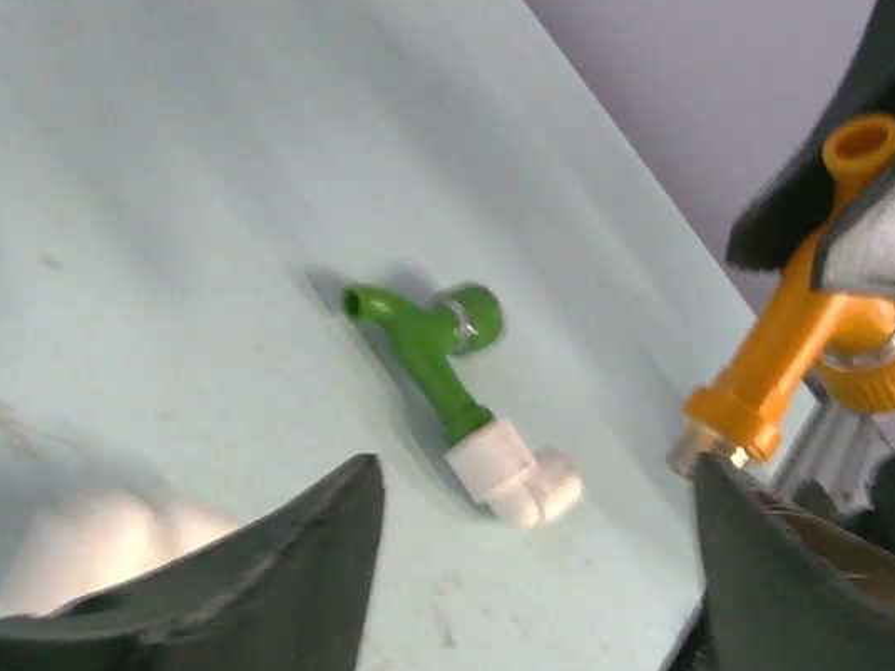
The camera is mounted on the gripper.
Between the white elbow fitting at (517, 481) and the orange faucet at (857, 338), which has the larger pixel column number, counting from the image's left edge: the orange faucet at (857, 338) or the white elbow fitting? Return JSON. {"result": "the orange faucet"}
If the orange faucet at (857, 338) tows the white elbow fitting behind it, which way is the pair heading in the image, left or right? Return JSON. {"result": "right"}
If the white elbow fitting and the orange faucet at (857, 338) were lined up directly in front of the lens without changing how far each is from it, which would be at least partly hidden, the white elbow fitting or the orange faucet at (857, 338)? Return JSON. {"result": "the white elbow fitting"}
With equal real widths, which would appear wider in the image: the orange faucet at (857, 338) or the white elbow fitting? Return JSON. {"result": "the orange faucet"}
